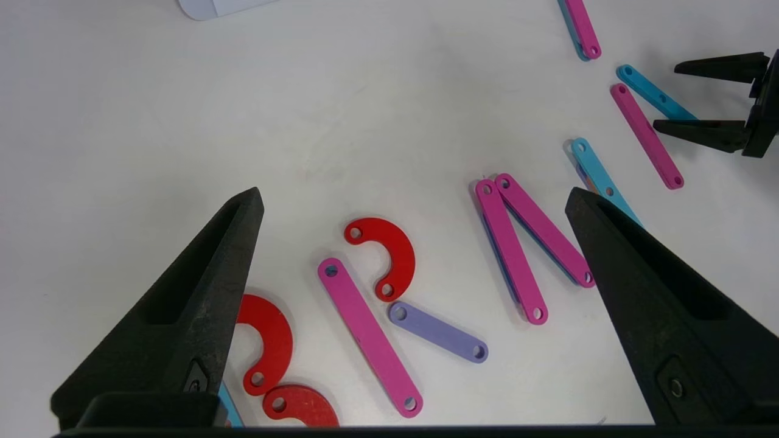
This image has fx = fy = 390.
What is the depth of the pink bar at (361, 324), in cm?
28.0
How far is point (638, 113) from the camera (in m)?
0.411
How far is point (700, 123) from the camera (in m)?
0.392
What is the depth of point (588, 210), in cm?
11.1
